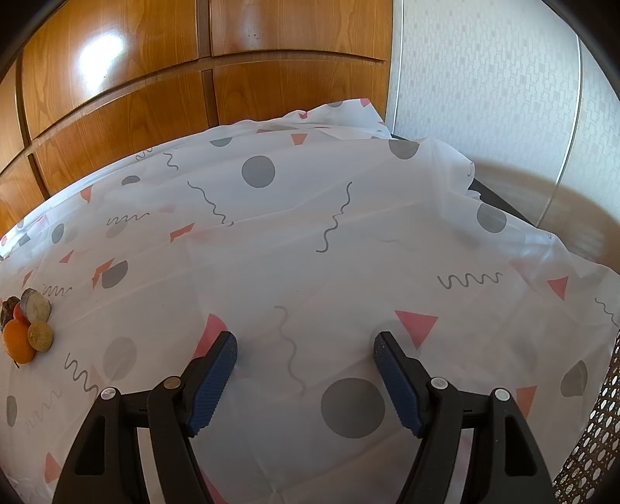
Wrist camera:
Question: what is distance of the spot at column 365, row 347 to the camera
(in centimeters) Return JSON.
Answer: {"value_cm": 11.2}

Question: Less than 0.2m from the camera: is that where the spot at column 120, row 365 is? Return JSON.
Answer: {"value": true}

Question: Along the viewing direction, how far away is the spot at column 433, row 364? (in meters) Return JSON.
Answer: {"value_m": 0.102}

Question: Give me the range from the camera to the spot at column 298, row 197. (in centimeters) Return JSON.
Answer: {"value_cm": 19.4}

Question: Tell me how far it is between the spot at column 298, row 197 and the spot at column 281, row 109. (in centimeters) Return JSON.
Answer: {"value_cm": 28.0}

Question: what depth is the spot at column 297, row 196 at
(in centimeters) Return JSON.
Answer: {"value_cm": 19.4}

